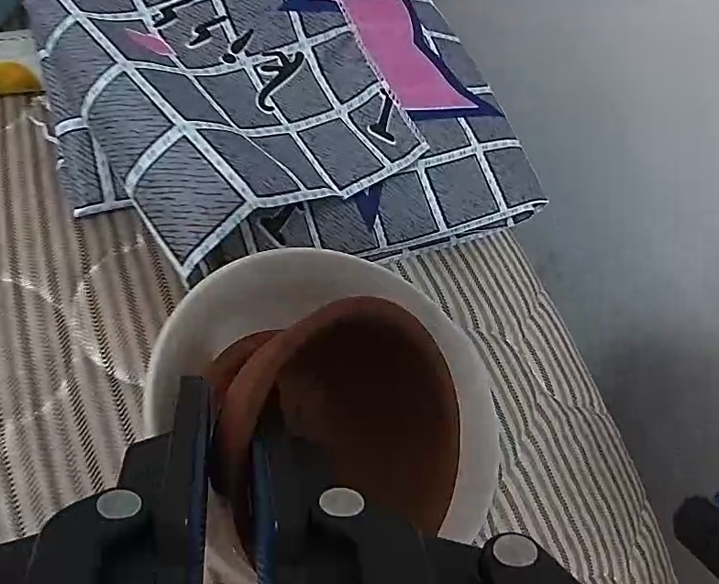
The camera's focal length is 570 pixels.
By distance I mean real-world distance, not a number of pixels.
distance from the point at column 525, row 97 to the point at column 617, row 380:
10.0 inches
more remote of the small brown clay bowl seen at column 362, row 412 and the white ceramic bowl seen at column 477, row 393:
the white ceramic bowl
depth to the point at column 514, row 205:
12.6 inches
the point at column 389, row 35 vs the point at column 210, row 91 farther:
the point at column 389, row 35
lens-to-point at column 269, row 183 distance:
8.3 inches
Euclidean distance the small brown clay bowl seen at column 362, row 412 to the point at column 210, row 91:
6.9 inches
